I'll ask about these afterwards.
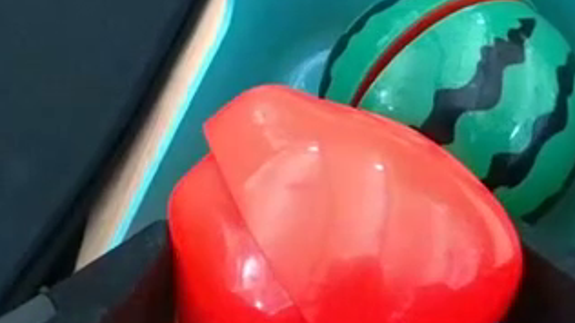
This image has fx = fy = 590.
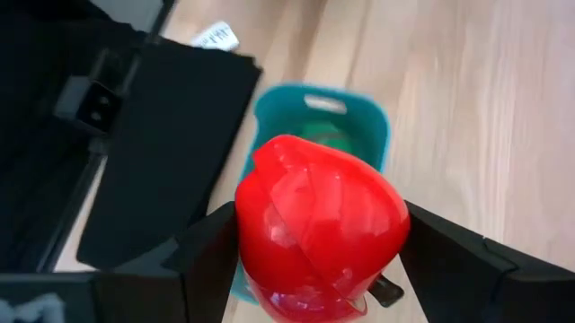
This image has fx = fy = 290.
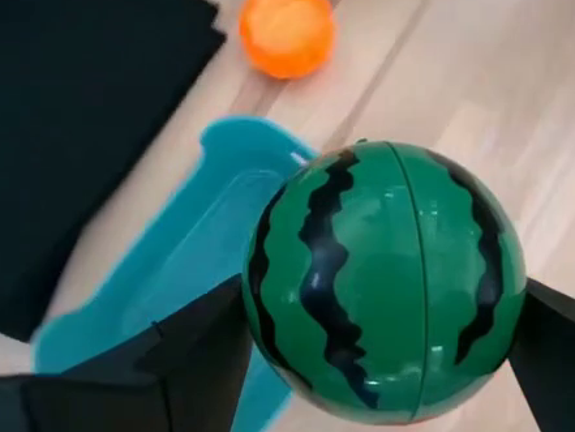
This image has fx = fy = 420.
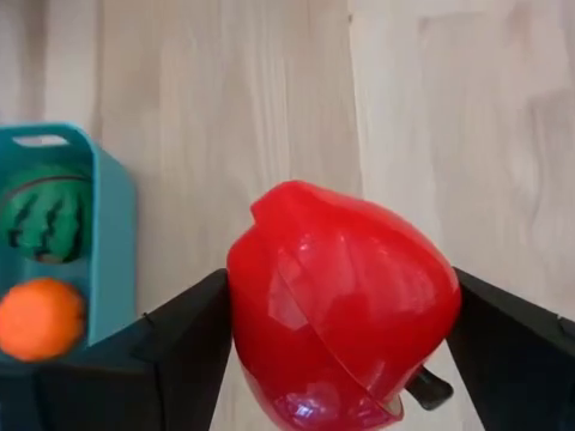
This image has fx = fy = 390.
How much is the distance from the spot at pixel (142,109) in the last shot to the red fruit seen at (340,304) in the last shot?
Around 0.256m, point to point.
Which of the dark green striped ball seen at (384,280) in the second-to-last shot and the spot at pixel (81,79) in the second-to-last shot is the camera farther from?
The spot at pixel (81,79) in the second-to-last shot is more distant.
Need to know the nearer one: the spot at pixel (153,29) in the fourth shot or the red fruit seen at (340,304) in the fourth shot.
The red fruit seen at (340,304) in the fourth shot is nearer the lens.
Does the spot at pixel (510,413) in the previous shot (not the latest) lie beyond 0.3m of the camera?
No.
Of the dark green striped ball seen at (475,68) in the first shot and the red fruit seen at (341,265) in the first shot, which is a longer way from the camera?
The dark green striped ball is more distant.
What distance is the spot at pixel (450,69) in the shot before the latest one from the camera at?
The spot at pixel (450,69) in the shot before the latest one sits about 0.237m away.
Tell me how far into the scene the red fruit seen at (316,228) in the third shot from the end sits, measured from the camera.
About 0.073m.
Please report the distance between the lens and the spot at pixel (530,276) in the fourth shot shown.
0.230m, roughly.
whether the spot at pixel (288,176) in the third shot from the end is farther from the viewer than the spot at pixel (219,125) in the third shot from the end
No.
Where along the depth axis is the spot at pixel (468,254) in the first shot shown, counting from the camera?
Its depth is about 0.077m.
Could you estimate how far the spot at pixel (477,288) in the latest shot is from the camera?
Maybe 0.086m.
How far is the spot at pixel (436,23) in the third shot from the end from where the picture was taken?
I'd say 0.277m.
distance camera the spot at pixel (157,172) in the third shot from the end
Looks like 0.264m.
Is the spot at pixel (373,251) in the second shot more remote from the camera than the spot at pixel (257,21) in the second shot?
No.
